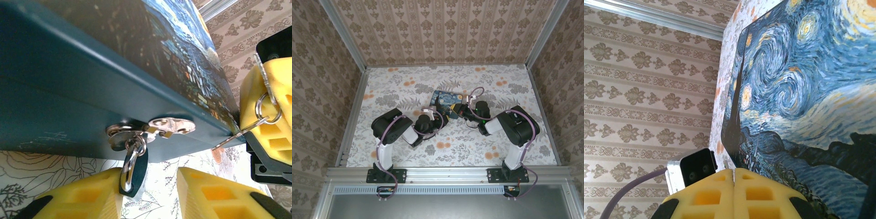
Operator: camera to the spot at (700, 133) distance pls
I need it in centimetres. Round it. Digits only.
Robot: 73
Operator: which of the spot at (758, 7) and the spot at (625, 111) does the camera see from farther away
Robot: spot at (625, 111)
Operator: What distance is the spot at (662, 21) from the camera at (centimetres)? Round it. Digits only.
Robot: 70
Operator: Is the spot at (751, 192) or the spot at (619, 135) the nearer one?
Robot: spot at (751, 192)
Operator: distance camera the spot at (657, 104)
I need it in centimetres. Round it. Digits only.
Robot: 69
